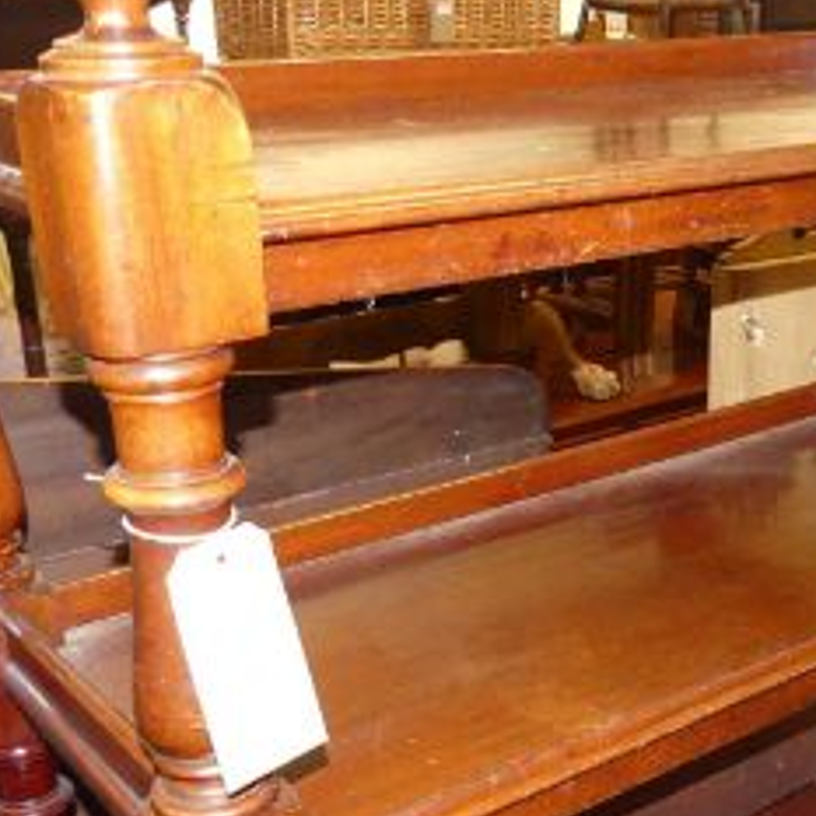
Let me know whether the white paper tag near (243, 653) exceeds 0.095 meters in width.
no
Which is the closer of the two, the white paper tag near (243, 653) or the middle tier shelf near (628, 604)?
It looks like the white paper tag is nearer.
